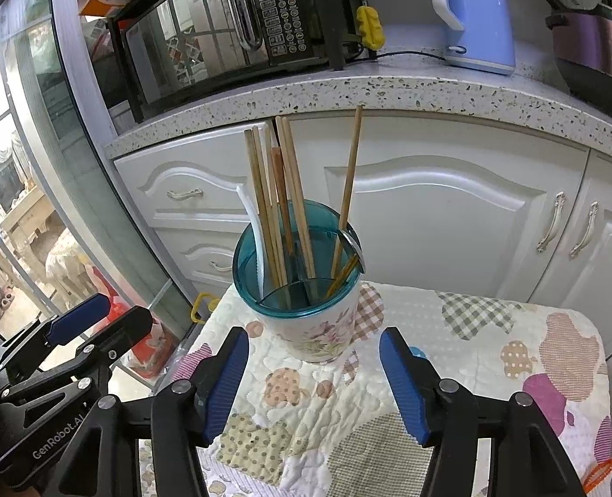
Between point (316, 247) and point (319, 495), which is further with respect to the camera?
point (316, 247)

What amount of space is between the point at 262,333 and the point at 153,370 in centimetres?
69.8

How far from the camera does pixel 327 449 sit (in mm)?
209

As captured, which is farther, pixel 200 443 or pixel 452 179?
pixel 452 179

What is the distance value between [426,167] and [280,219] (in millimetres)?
201

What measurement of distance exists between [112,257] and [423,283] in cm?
75.9

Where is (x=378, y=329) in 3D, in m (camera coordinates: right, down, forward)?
(0.086, 0.096, 0.304)

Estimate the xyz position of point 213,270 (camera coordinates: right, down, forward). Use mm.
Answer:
(-243, 57, 679)

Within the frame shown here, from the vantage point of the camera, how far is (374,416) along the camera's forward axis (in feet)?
0.745

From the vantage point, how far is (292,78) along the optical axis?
0.348 m

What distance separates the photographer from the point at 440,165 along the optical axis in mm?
305

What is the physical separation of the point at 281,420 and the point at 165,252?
64.2cm

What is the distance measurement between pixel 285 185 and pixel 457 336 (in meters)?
0.259

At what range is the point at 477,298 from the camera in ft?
0.985

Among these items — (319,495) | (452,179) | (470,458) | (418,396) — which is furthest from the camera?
(452,179)

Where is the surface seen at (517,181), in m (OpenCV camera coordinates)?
(0.273, -0.093, 0.263)

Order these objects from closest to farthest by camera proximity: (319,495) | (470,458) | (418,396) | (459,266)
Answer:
(470,458) < (418,396) < (319,495) < (459,266)

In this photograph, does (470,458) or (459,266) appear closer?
(470,458)

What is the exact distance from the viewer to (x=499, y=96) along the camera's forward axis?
19.6 centimetres

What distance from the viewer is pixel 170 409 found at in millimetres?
61

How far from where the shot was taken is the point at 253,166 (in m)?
0.257

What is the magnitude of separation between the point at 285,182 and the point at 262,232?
56mm

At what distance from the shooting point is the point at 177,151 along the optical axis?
420mm
